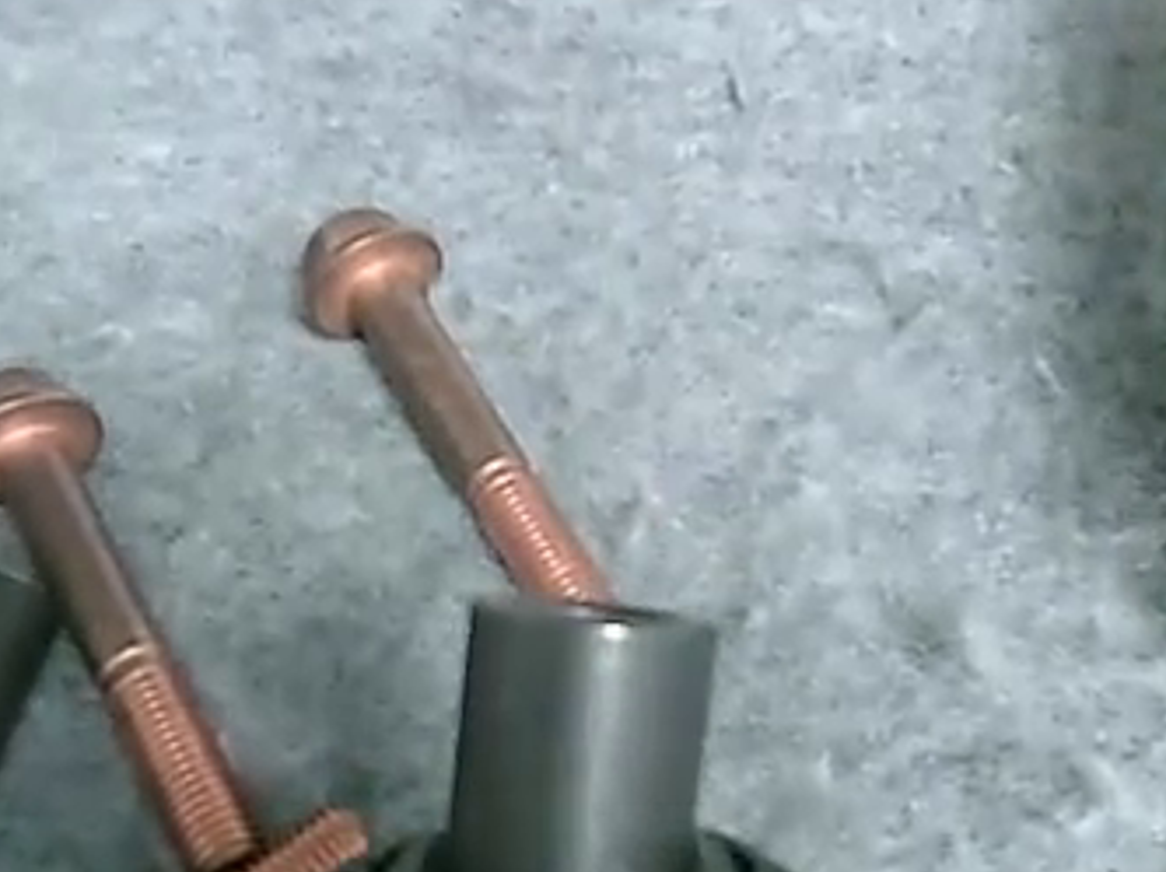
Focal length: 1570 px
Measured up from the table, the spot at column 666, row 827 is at 5.9 centimetres.
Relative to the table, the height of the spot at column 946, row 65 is 0.0 centimetres.
